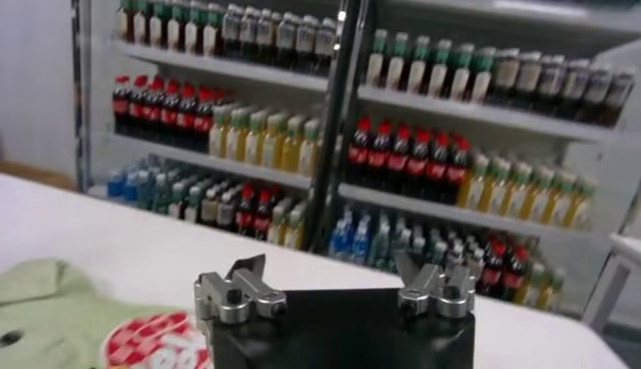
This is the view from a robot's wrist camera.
(1) Compared with point 405,42, is the shirt seen at 49,312 closer to the camera? Write 1 for yes and 0 for no.
Solution: 1
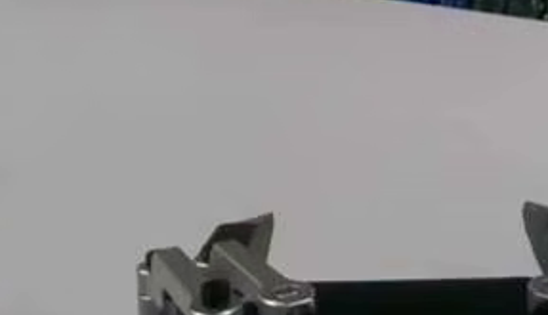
(2) Compared with point 189,16, is point 83,100 closer to the camera? Write 1 for yes and 0 for no.
Solution: 1
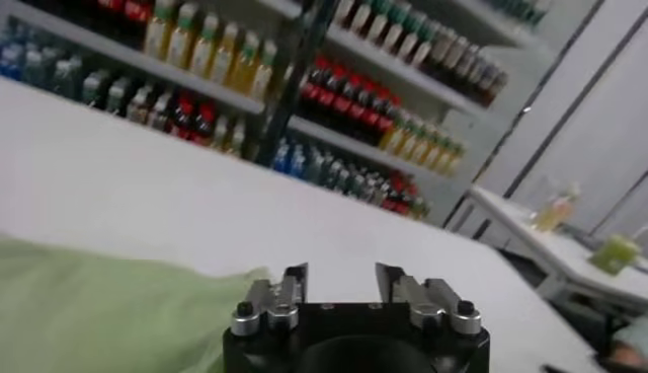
(3) Compared with the green cloth seen at 91,303, is point 358,145 closer to the camera? Write 1 for yes and 0 for no.
Solution: 0
